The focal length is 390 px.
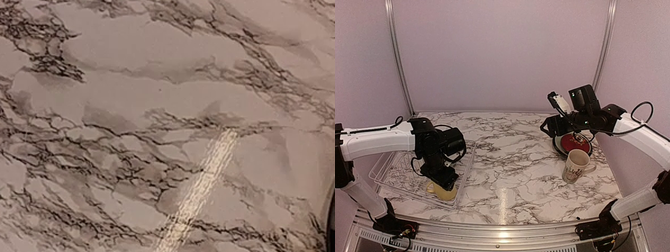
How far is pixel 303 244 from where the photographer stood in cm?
32.3

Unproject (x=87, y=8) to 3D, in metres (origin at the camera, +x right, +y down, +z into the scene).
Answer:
(-0.090, -0.131, 0.413)

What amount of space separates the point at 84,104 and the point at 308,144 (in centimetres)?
22.0

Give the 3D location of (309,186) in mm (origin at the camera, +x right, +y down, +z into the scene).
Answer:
(131, 57, 340)

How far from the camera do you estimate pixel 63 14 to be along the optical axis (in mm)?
412

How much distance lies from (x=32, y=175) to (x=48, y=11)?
189 mm

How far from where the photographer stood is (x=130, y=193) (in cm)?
34.5

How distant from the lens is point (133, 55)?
1.282 ft

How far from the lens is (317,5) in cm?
40.3

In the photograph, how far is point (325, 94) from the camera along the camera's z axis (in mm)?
368

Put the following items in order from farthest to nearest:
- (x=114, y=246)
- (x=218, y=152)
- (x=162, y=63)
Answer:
(x=162, y=63)
(x=218, y=152)
(x=114, y=246)

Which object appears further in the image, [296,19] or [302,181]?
[296,19]

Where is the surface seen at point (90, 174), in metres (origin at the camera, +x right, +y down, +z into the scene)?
(-0.071, 0.046, 0.352)

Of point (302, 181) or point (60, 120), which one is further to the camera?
point (60, 120)

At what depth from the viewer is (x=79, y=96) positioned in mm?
378

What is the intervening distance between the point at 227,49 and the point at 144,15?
0.098m

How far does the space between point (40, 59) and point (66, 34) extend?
39 mm

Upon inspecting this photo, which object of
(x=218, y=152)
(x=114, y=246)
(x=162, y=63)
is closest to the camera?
(x=114, y=246)

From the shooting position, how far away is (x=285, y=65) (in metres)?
0.380

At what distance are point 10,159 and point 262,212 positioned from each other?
0.797 feet

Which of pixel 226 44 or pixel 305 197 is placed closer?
pixel 305 197

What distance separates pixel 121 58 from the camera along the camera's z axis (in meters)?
0.390

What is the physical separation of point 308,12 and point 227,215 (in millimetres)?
236
